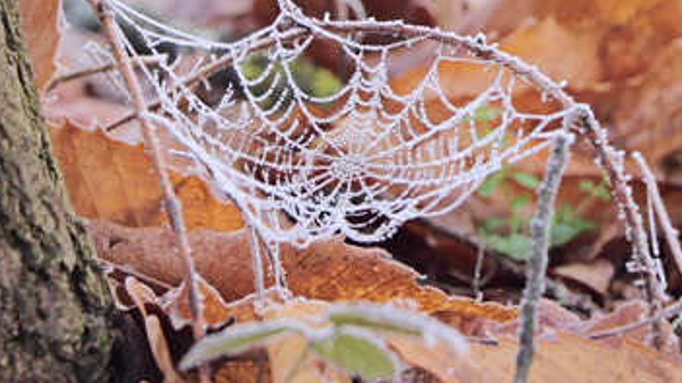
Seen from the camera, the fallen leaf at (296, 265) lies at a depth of fifty-six centimetres.
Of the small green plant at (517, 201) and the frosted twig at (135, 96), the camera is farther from the small green plant.
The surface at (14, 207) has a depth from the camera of forty-nine centimetres.
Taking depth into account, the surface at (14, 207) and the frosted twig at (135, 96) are five centimetres apart.
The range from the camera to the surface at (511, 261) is seventy centimetres.
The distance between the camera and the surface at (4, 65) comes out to forty-nine centimetres.
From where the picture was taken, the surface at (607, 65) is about seventy-eight centimetres away.
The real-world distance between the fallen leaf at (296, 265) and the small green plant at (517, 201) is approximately twenty centimetres.
